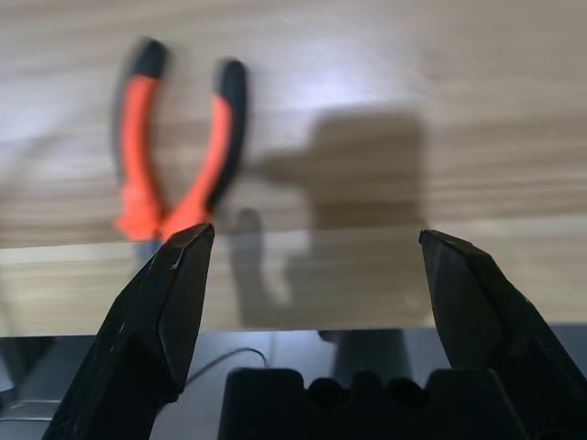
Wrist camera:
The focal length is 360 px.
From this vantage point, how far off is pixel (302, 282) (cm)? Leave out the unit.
19
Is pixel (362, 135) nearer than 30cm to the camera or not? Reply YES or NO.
YES
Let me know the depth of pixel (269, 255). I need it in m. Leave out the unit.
0.19
